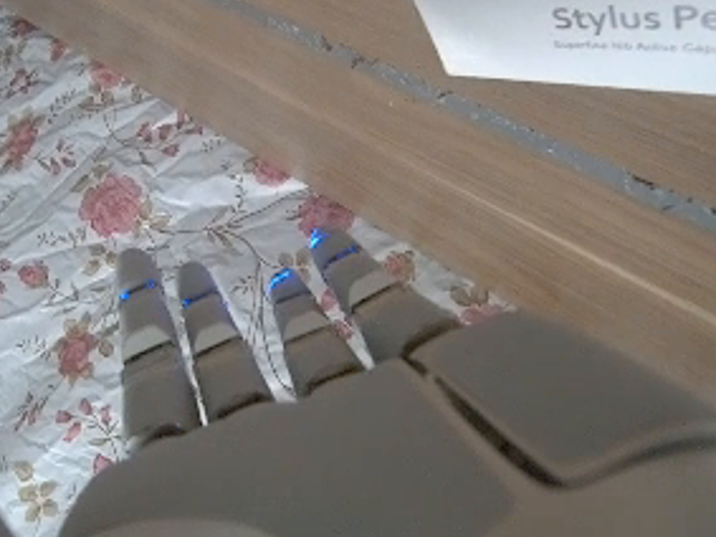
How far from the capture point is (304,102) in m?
0.47

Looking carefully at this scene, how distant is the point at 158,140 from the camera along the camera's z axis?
682 millimetres

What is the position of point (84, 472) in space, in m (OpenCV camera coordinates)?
(-0.295, 0.204, 0.560)

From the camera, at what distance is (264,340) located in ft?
1.89

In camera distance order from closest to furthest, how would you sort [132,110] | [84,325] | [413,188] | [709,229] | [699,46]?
[699,46]
[709,229]
[413,188]
[84,325]
[132,110]

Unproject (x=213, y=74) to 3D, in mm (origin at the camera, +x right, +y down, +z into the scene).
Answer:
(-141, -171, 529)

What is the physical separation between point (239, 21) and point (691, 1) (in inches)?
11.57

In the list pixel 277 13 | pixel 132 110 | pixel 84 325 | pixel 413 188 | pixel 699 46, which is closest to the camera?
pixel 699 46

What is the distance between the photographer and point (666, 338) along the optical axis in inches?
18.27

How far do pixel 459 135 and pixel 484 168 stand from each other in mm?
29

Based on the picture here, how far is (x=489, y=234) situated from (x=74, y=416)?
45.6 cm

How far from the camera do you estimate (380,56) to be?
36.0 cm

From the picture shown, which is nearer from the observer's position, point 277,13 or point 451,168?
point 277,13

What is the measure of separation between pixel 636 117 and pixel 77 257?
59.0 cm

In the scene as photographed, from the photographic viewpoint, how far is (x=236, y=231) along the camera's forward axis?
0.64 m

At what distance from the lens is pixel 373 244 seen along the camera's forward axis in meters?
0.62

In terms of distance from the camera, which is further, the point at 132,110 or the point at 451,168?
the point at 132,110

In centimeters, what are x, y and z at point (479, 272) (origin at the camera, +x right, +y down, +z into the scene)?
(10.4, 0.4, 56.4)

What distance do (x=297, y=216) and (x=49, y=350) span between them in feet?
1.09

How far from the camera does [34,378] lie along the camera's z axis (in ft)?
1.99

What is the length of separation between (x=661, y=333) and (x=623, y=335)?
0.04 meters

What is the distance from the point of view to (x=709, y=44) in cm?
22.3

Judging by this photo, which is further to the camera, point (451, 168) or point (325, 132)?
point (325, 132)
